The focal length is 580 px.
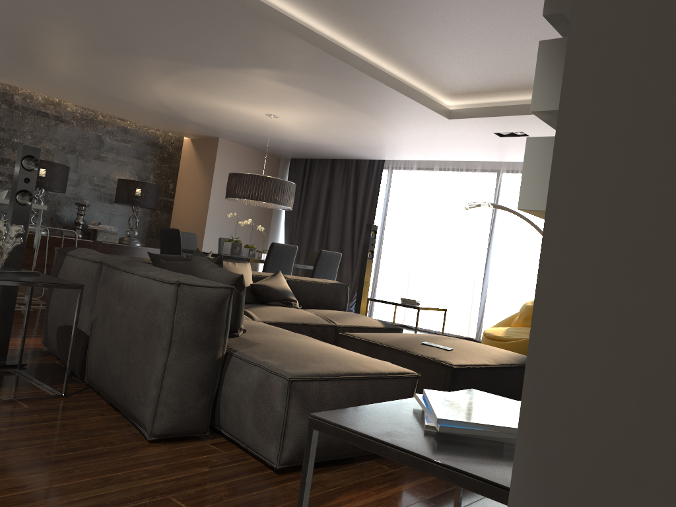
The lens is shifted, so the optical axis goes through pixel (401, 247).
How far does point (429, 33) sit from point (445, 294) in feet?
15.5

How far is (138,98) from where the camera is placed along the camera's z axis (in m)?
7.12

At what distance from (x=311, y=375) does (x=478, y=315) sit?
612 centimetres

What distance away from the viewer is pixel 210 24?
441 centimetres

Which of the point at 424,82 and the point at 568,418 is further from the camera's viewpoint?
the point at 424,82

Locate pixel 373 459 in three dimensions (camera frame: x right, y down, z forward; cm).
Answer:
(-13, 94, 258)

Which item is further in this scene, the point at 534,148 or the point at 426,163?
the point at 426,163

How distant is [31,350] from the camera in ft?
12.4

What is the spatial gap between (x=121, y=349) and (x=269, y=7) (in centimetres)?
270

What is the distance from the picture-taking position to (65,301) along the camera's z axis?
3.43m

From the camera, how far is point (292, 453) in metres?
2.26

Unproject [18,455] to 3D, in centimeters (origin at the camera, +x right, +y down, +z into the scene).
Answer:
(-138, 75, 209)

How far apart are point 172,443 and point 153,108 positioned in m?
6.19

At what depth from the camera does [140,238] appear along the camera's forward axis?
9.07 m

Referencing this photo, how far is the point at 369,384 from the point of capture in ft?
8.25

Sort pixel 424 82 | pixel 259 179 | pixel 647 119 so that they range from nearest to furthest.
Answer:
1. pixel 647 119
2. pixel 424 82
3. pixel 259 179

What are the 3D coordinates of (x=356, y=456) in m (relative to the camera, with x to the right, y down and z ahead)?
(-0.20, 0.90, 2.51)

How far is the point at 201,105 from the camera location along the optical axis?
7047 millimetres

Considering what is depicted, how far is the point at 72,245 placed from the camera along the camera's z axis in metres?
7.61

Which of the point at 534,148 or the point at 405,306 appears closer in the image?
the point at 534,148

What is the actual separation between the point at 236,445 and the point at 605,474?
228cm

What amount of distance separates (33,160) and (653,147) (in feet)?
12.3

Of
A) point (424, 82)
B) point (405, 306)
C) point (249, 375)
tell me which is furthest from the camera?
point (424, 82)
